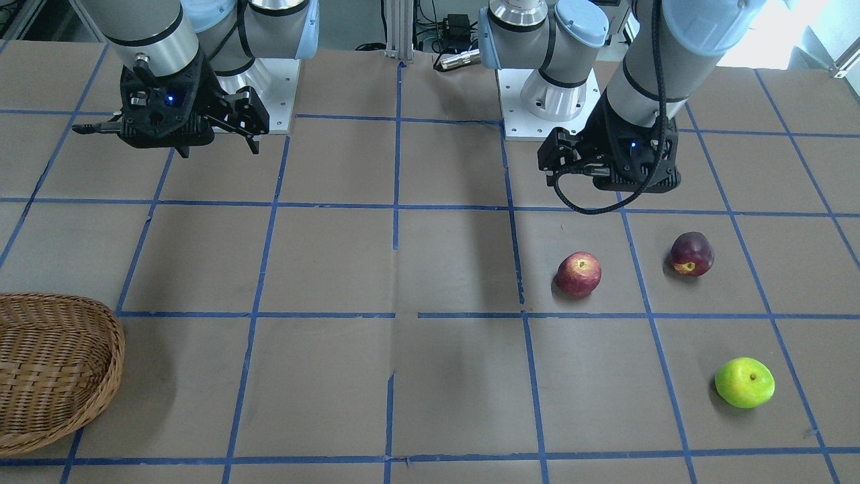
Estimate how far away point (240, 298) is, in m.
0.855
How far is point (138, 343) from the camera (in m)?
0.805
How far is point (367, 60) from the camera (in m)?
1.182
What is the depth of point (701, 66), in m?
0.402
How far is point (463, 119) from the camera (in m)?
1.097
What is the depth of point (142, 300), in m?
0.840
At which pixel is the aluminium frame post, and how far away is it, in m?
(399, 13), 1.088 m
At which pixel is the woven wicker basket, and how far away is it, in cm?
(61, 357), 77.1 cm
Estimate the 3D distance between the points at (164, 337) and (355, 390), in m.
0.348
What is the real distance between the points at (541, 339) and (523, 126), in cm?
50.8
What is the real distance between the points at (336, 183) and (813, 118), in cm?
117.2
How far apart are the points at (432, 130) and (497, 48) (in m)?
0.233
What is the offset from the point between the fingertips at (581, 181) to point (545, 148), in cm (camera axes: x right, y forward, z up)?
-6.7, -6.9, 3.3
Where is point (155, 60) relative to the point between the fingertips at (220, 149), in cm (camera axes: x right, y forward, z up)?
2.4, -18.9, 4.5
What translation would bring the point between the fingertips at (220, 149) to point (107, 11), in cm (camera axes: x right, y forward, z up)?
1.3, -23.9, 6.7
